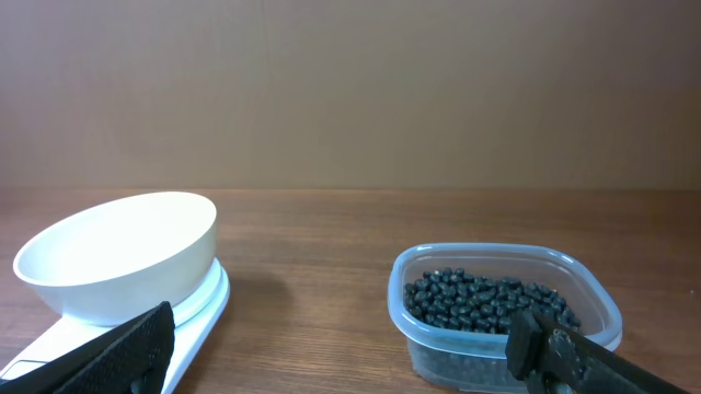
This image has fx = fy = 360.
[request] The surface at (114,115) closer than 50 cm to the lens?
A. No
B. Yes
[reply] A. No
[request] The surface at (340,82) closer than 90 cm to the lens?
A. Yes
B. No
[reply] A. Yes
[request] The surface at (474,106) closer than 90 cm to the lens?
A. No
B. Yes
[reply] B. Yes
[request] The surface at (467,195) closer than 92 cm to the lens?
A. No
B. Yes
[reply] B. Yes
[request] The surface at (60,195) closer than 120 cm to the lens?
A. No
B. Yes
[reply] B. Yes
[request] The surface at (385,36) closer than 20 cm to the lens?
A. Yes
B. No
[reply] B. No
